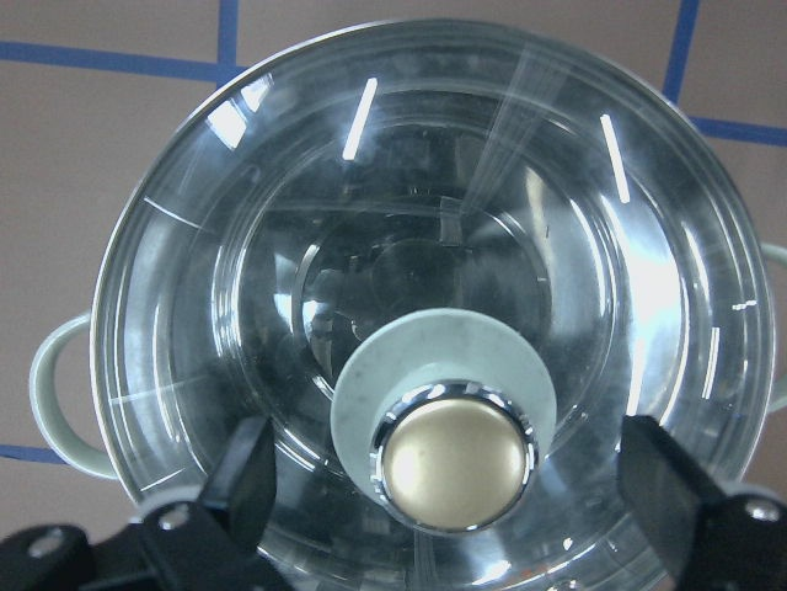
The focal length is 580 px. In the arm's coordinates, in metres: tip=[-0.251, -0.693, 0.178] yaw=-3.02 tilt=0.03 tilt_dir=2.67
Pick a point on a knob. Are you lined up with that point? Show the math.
Knob: pixel (456, 458)
Where the gripper would land: (445, 433)
Gap right in the image ≈ 0.002 m
Gap up in the image ≈ 0.000 m
Image right, in the arm's axes = (cos(yaw), sin(yaw)) = (cos(-3.02), sin(-3.02)) = (-0.993, -0.121)
Image up, in the arm's axes = (-sin(yaw), cos(yaw)) = (0.121, -0.993)
Move = gap right × image right + gap up × image up = 0.002 × (-0.993, -0.121) + 0.000 × (0.121, -0.993) = (-0.002, 0.000) m
Target = tip + move = (-0.251, -0.693) + (-0.002, 0.000) = (-0.253, -0.693) m
Length of the move = √((-0.002)² + 0.000²) = 0.002 m
Lined up (within 0.02 m)? 0.002 < 0.02, so yes
